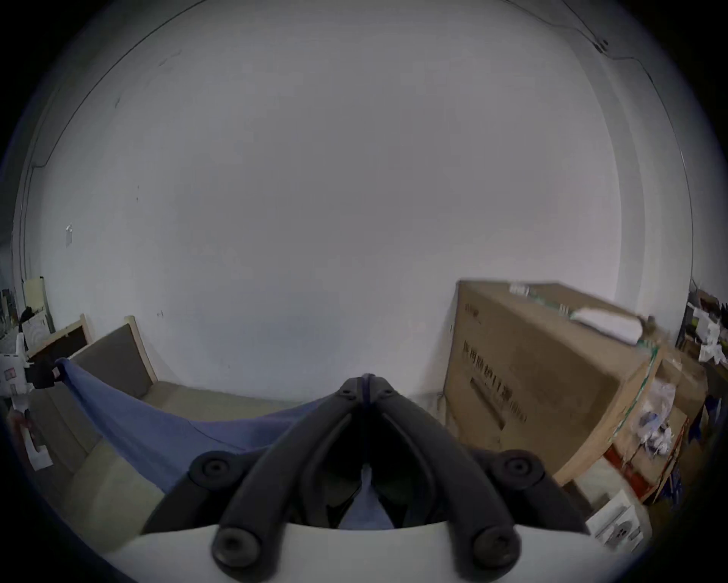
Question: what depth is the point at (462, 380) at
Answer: 660 mm.

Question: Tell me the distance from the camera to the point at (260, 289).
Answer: 682 mm.

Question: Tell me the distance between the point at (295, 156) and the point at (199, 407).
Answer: 1054 mm.

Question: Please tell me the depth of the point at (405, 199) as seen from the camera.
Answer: 628 mm.

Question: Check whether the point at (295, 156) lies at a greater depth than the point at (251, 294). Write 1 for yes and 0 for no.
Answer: 0

